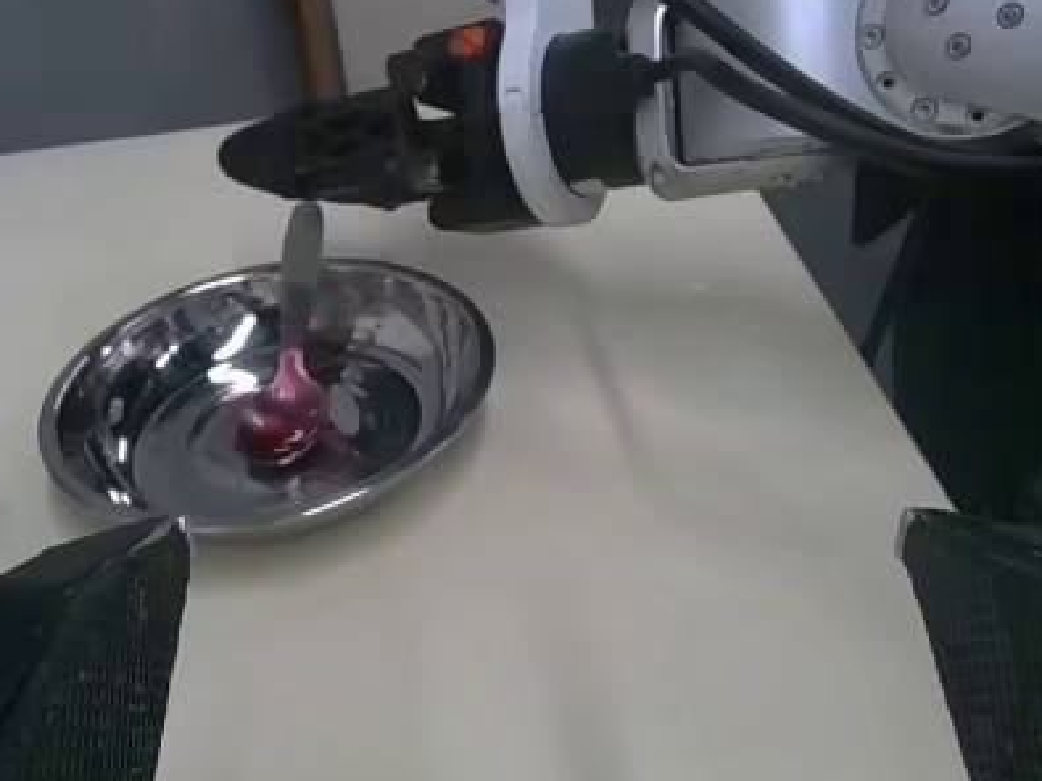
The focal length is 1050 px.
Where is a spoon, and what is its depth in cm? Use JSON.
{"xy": [296, 346], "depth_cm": 33.7}
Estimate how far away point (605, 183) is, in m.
0.302
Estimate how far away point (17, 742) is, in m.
0.063
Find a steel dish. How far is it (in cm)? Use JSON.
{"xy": [125, 386], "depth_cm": 33.4}
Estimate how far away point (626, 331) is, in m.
0.361
